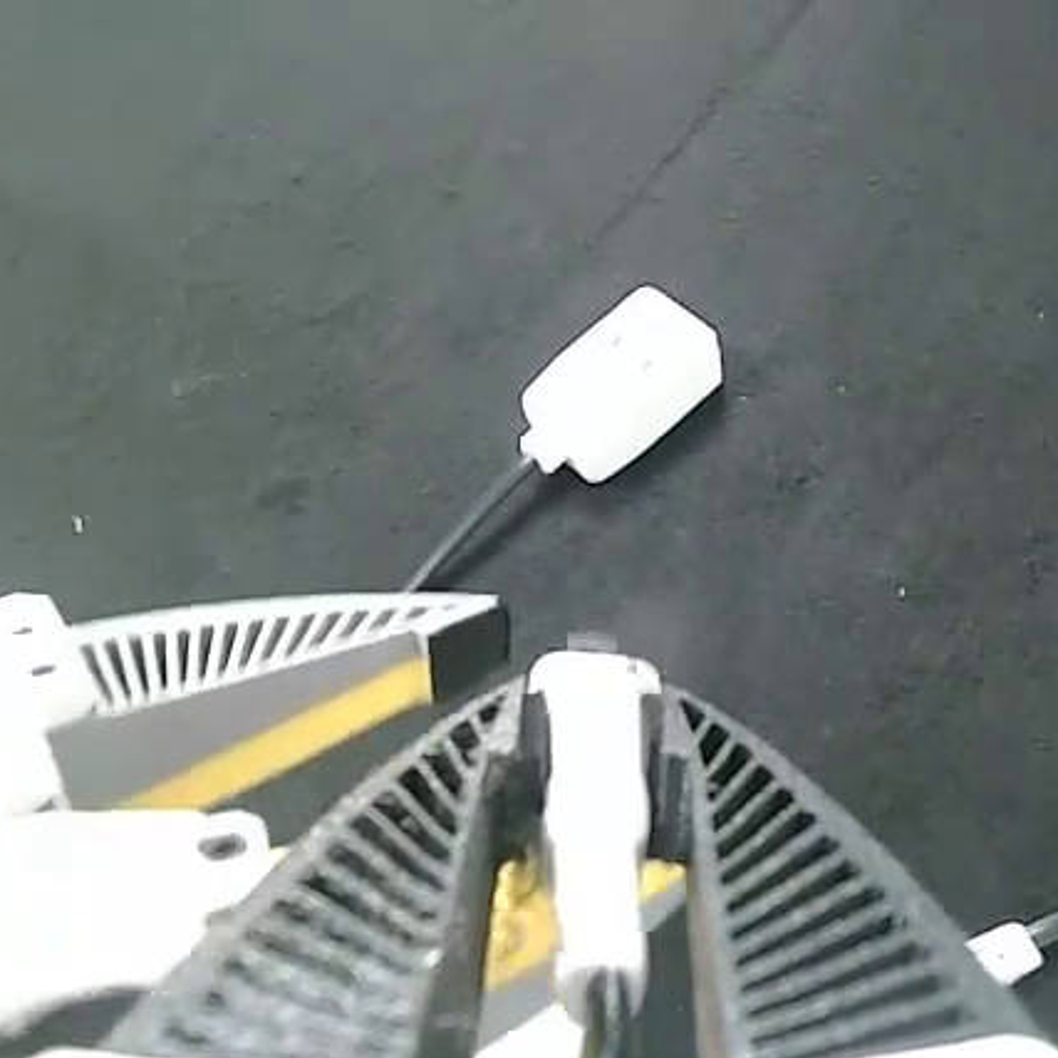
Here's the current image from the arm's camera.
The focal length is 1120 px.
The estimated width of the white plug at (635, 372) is thirty-two millimetres.
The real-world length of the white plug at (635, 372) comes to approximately fifty-six millimetres.
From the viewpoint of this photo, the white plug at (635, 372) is two hundred eighty-six millimetres away.
